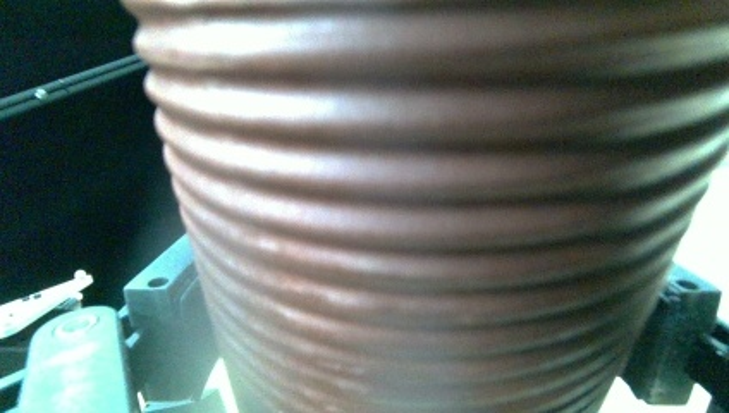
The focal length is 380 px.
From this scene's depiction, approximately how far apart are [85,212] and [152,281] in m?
1.19

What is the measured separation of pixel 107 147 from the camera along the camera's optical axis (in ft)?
3.44

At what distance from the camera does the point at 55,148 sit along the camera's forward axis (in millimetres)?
965

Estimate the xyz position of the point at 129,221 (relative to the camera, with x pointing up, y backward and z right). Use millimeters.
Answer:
(-44, -1093, -689)

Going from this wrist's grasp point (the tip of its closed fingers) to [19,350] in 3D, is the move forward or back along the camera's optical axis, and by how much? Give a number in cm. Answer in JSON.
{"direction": "forward", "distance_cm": 9.6}

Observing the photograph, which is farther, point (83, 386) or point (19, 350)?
point (19, 350)

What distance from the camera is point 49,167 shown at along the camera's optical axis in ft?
3.14

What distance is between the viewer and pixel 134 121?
109.4 cm

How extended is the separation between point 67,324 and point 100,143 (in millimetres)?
1207

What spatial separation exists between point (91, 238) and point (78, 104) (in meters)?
0.36

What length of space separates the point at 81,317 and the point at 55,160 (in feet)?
3.88

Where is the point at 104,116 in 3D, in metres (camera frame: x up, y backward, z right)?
(0.252, -1.039, -0.728)

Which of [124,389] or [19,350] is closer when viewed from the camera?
[124,389]

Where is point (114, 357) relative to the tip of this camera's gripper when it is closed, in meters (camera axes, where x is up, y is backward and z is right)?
(-0.017, 0.055, -0.047)

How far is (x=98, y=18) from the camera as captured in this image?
102.4cm

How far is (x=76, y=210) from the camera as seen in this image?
1.00 m

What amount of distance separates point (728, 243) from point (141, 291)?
14.19 inches

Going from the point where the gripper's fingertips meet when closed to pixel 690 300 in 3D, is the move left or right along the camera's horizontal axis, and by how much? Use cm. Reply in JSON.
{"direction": "right", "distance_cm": 4.7}

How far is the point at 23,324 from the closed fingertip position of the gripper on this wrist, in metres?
0.24

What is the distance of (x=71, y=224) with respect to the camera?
0.99 m

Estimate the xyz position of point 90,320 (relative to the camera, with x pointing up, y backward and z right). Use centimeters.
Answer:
(-2.0, -6.4, -4.7)

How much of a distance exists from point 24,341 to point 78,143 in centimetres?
100.5

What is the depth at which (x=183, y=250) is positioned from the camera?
0.254ft

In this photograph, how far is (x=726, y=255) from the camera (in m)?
0.26
